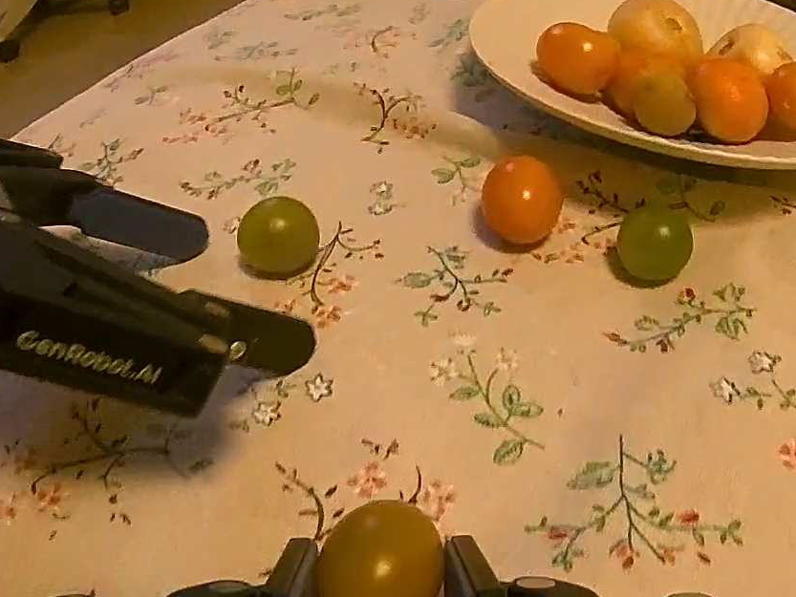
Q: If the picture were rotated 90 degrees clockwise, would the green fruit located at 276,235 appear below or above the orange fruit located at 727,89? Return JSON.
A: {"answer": "above"}
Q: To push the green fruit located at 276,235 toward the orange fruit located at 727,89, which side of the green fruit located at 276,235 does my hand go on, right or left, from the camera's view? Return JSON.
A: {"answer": "left"}
